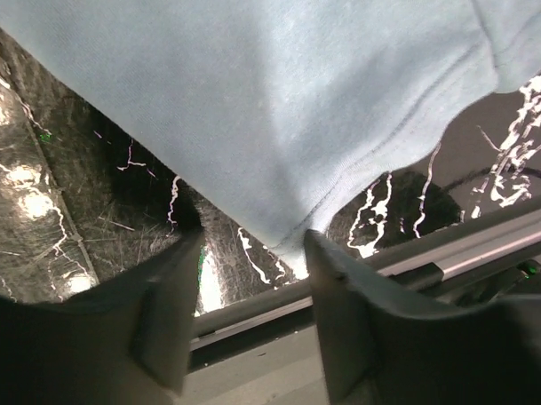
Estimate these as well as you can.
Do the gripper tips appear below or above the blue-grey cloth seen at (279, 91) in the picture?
Below
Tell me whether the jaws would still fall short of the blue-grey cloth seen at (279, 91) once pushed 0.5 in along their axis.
Yes
